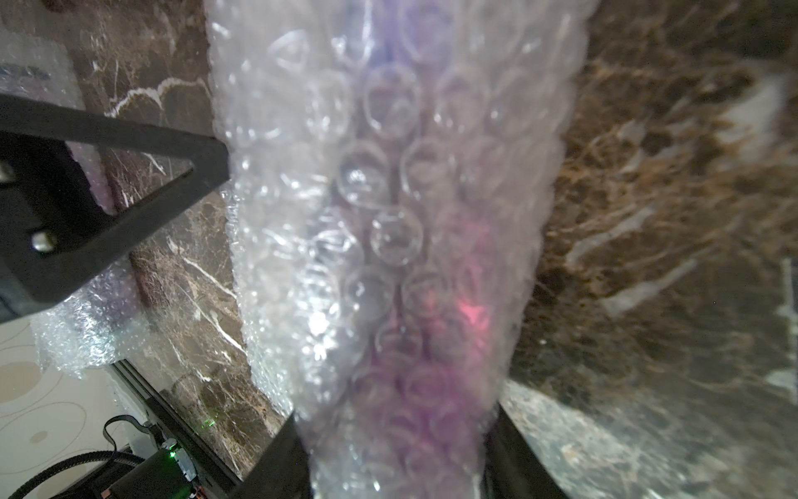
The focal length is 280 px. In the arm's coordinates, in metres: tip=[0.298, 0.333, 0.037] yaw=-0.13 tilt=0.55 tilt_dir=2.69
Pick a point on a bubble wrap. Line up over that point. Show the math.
Bubble wrap: pixel (92, 328)
Spot straight below the gripper: (433, 356)
Gap right in the image ≈ -0.313 m
Gap up in the image ≈ -0.065 m, after correcting for the viewing angle (in raw pixels, the point is above the landing spot)
Image right, in the arm's axes = (cos(yaw), sin(yaw)) = (cos(-0.13), sin(-0.13)) = (0.992, -0.130)
Image up, in the arm's axes = (-sin(yaw), cos(yaw)) = (0.130, 0.992)
Move = gap right × image right + gap up × image up = -0.313 × (0.992, -0.130) + (-0.065) × (0.130, 0.992) = (-0.319, -0.024) m
Goal = tip + move = (0.298, 0.333) + (-0.319, -0.024) = (-0.021, 0.309) m
Length of the move = √((-0.319)² + (-0.024)²) = 0.320 m
Lined up before moving (within 0.02 m)? 0.320 ≥ 0.02, so no
